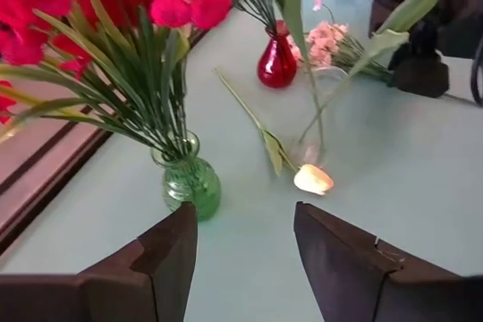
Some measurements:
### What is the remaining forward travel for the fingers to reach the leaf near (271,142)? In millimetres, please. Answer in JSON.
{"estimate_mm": 321}

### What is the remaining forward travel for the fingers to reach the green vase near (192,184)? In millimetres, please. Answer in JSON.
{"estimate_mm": 201}

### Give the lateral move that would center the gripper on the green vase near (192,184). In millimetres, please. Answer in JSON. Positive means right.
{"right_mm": -43}

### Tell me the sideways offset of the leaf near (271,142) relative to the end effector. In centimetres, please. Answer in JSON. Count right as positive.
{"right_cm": 6.3}

